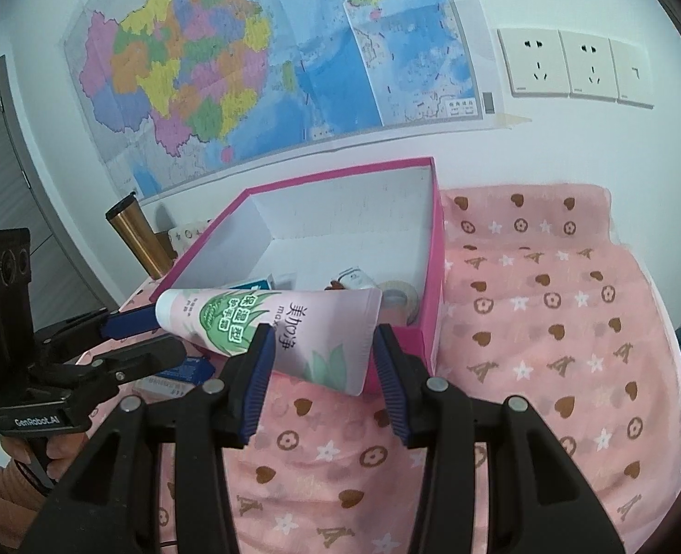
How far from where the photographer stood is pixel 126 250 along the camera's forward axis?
0.878 meters

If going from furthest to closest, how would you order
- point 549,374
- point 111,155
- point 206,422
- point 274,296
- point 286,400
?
1. point 111,155
2. point 286,400
3. point 549,374
4. point 274,296
5. point 206,422

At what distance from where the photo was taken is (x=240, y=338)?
0.449 feet

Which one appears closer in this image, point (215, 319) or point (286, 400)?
point (215, 319)

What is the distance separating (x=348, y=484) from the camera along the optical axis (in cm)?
17.9

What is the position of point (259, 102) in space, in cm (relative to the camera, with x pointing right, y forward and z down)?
(-11.9, 35.3, -25.9)

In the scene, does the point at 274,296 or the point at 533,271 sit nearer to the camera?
the point at 274,296

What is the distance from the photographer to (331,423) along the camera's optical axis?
8.94 inches

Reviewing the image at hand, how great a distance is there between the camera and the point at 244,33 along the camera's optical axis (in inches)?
10.81

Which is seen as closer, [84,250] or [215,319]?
[215,319]

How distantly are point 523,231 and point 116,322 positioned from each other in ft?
1.499

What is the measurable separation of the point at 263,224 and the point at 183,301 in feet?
1.048

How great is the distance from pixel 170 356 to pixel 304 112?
0.355 meters

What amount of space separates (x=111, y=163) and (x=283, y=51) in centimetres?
62.3

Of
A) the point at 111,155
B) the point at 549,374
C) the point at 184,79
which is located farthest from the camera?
the point at 111,155

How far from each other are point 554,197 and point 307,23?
392 millimetres

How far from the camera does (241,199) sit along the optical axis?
16.30 inches

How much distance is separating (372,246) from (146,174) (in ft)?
1.867

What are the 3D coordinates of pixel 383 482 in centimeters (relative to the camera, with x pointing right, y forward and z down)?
(3.5, 17.3, 15.6)

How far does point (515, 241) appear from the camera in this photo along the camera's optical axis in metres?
0.328

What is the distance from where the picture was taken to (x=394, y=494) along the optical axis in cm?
16.2

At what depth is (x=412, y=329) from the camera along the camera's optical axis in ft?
0.507

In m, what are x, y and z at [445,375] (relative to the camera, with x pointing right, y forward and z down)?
(0.091, 0.225, 0.086)
